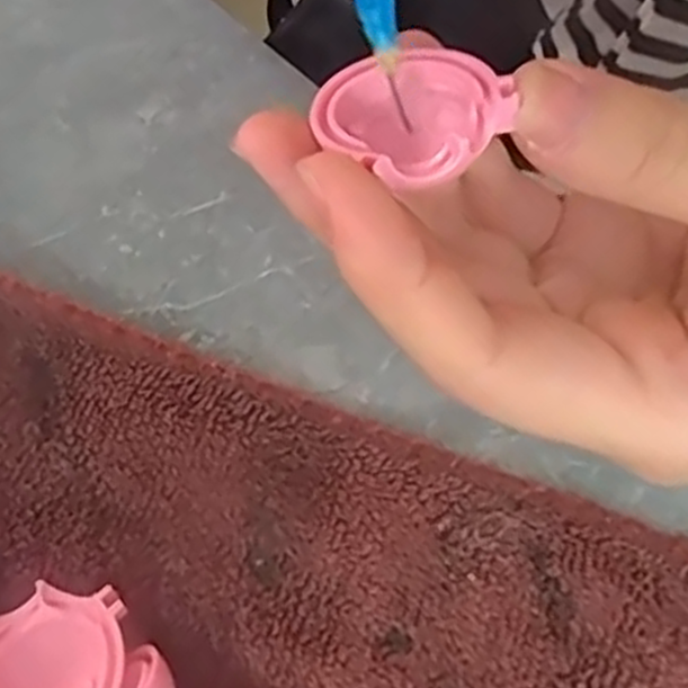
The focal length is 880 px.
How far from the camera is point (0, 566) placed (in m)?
0.177

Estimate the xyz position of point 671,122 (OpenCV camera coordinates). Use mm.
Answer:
(52, -36, 144)

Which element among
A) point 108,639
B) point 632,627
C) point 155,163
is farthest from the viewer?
point 155,163

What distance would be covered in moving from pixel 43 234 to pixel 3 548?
71mm

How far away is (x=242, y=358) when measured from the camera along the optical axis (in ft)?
0.649

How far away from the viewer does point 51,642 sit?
0.170 metres

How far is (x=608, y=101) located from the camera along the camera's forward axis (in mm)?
144

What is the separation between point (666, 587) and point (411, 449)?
55mm

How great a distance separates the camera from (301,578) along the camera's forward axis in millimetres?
184

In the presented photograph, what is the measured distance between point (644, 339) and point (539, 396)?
0.023 m

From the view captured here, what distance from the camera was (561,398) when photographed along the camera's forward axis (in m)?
0.141

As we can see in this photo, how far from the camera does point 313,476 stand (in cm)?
18.9

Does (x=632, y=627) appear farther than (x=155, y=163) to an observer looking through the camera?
No

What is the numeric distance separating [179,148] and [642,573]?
5.36 inches

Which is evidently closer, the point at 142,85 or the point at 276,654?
the point at 276,654

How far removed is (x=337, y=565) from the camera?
0.185 metres

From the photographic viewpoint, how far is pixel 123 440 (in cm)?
18.3

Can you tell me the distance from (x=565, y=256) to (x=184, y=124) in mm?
96

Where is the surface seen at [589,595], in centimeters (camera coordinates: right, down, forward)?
(4.7, 4.8, 18.7)

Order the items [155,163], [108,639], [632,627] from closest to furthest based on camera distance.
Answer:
1. [108,639]
2. [632,627]
3. [155,163]

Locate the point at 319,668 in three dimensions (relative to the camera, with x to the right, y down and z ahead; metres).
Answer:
(-0.006, 0.061, 0.178)

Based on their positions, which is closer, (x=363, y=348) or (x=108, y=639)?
(x=108, y=639)

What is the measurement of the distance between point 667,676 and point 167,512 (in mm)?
100
